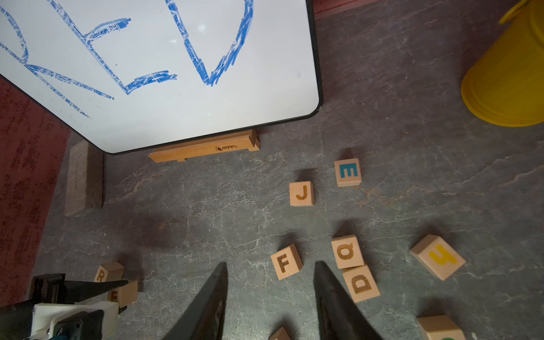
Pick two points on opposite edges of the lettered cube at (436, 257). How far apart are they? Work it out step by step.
True size: about 3.2 cm
Opposite edges: (426, 268), (448, 245)
Apparent size = sqrt((448 - 426)^2 + (268 - 245)^2) = 32 px
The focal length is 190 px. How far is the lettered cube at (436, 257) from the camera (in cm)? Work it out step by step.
Depth = focal length * true size / apparent size = 190 * 3.2 / 32 = 19.0 cm
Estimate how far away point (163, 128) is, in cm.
30.2
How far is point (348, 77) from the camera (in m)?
0.30
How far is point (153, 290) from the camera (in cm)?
33.5
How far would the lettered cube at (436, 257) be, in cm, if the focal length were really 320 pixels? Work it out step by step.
Depth = focal length * true size / apparent size = 320 * 3.2 / 32 = 32.0 cm
